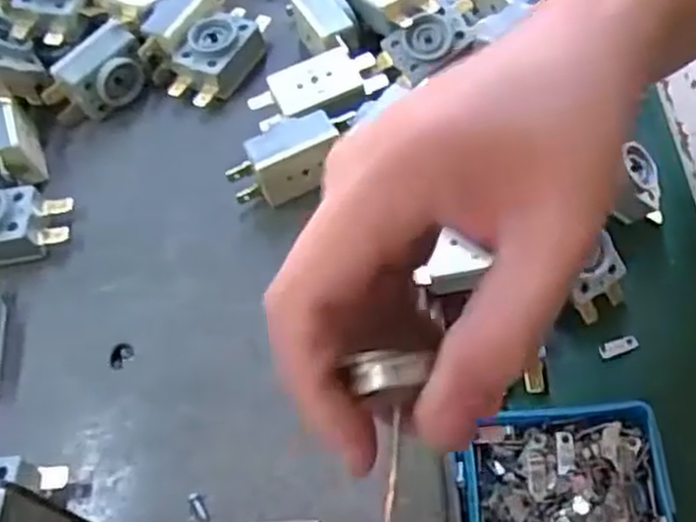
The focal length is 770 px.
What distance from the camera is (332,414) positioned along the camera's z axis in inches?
6.97

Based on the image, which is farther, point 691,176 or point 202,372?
point 691,176

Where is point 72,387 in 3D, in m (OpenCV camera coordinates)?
(-0.104, 0.047, 0.312)

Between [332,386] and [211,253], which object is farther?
[211,253]

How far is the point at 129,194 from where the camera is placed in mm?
357

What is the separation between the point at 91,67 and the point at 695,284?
0.29 meters

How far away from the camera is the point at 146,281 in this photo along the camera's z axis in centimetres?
32.9

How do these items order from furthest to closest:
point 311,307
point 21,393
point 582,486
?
point 21,393 → point 582,486 → point 311,307

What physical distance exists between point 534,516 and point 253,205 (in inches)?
6.72

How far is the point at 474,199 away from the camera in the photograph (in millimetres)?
178

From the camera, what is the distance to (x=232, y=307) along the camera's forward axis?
12.29 inches

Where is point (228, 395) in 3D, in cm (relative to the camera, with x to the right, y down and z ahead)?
(-4.3, 5.0, 29.7)

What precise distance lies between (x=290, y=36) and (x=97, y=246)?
0.14 meters

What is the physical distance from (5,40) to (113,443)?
0.624ft

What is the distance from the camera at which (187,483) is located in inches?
11.13

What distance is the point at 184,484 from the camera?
0.28 meters

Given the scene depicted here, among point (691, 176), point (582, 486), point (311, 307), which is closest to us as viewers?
point (311, 307)

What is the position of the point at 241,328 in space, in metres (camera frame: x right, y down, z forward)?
(-0.040, 0.026, 0.307)

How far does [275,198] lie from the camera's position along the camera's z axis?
13.14 inches

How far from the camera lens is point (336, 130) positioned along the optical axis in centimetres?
32.1

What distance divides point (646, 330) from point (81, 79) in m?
0.28

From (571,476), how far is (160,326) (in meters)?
0.17

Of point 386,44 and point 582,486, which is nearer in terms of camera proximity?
point 582,486
